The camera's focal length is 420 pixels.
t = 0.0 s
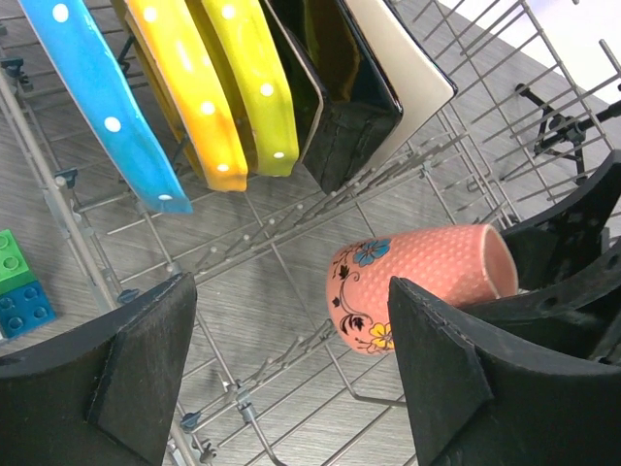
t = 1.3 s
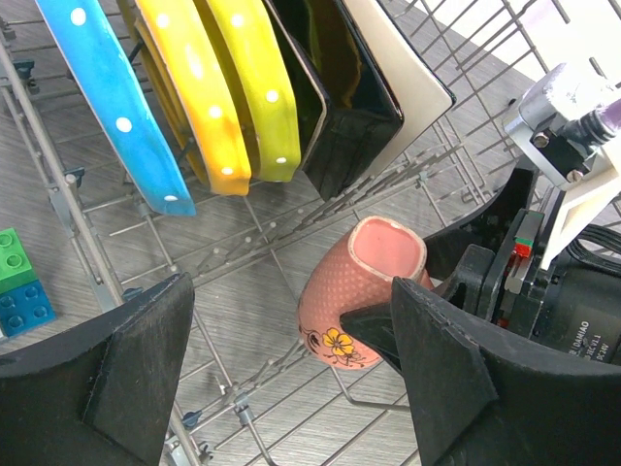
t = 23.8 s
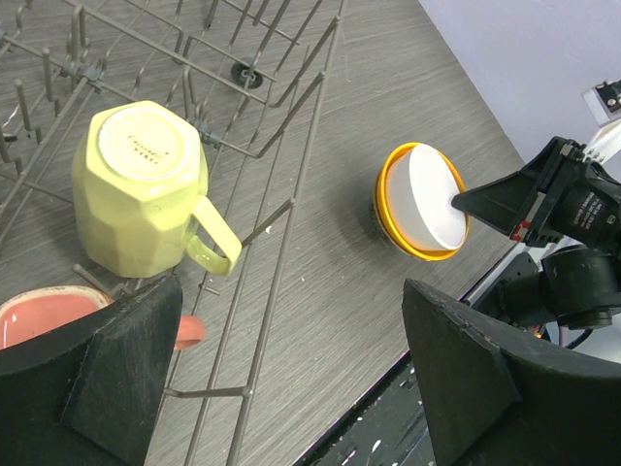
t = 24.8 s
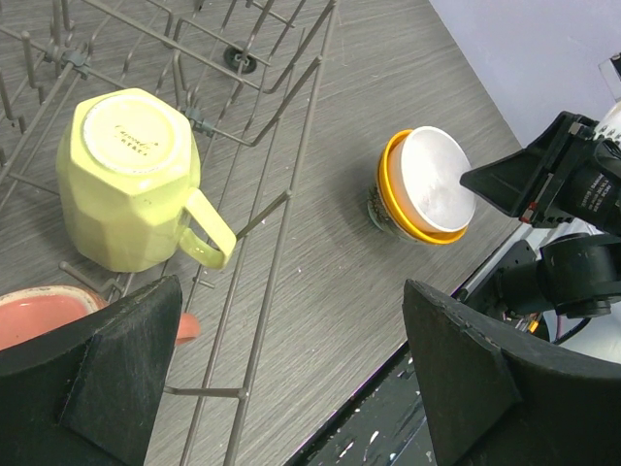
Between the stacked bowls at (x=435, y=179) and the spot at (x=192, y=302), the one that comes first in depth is the spot at (x=192, y=302).
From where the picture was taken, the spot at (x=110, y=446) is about 92 mm away.
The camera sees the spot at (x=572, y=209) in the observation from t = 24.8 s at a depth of 367 mm.
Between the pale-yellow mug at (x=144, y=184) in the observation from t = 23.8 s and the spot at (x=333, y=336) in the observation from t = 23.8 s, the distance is 266 mm.
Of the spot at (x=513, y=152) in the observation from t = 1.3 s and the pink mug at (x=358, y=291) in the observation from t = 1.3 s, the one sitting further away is the spot at (x=513, y=152) in the observation from t = 1.3 s.
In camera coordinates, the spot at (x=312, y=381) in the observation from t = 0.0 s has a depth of 401 mm.
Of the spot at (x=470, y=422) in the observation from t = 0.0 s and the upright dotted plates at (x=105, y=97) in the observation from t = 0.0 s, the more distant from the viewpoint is the upright dotted plates at (x=105, y=97) in the observation from t = 0.0 s.
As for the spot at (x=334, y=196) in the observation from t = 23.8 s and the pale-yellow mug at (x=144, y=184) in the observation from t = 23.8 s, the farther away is the spot at (x=334, y=196) in the observation from t = 23.8 s.
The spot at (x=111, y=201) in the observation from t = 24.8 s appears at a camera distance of 208 mm.
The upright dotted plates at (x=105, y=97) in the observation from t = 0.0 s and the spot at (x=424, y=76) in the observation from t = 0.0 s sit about 163 mm from each other.
